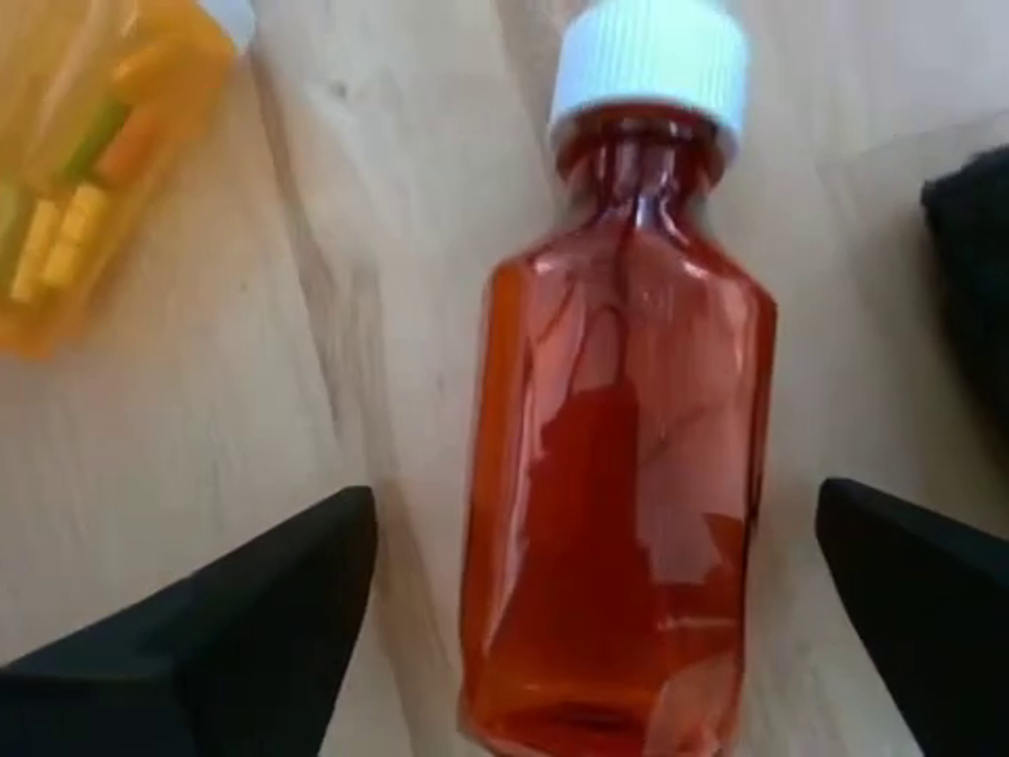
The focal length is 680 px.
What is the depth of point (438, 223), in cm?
11.3
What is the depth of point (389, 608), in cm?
10.5
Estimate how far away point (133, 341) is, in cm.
11.3
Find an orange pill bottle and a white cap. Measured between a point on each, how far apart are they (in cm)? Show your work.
Orange pill bottle: at (629, 312), depth ≈ 8.2 cm
White cap: at (652, 51), depth ≈ 8.6 cm
Offset in the image plane ≈ 3.4 cm
Depth offset = 8.6 - 8.2 = 0.4 cm
Total distance = √(offset in the image plane² + depth offset²) = √(3.4² + 0.4²) = 3.4 cm
